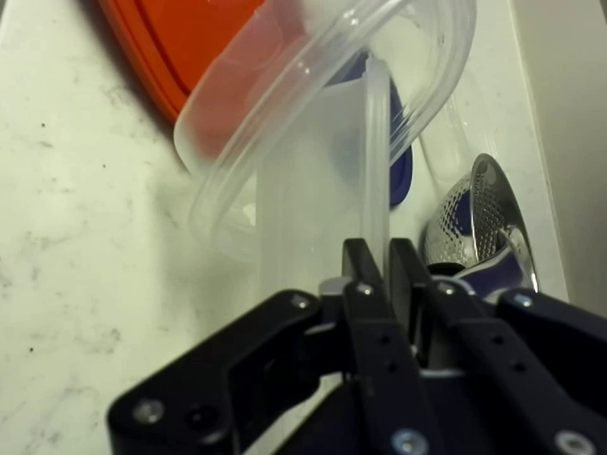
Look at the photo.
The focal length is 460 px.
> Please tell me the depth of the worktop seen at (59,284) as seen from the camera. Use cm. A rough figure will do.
20
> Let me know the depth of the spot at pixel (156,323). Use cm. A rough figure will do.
23
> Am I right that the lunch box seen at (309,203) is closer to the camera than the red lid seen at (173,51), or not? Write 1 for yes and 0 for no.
1
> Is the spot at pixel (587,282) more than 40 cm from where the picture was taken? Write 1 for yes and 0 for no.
1
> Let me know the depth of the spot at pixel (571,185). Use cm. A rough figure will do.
67
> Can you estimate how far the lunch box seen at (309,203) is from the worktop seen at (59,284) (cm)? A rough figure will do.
11
